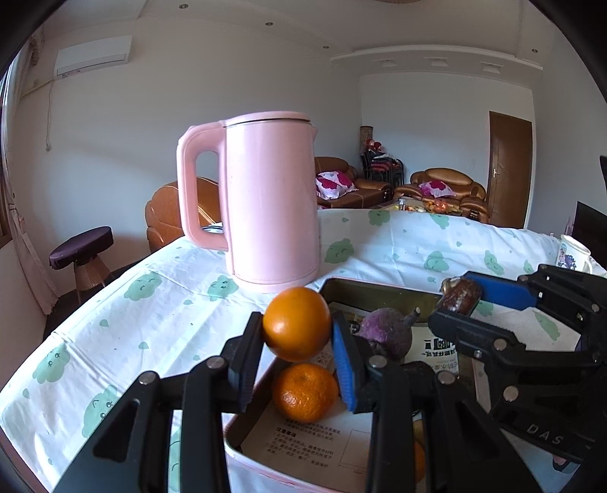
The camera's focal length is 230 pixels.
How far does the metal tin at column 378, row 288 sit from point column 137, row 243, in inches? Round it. 91in
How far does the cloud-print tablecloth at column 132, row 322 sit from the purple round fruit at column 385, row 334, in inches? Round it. 11in
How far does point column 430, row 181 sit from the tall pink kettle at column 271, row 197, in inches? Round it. 152in
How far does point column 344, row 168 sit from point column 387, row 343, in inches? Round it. 144in
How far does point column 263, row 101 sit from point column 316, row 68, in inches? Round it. 54in
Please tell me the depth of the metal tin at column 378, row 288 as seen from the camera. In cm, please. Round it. 23cm
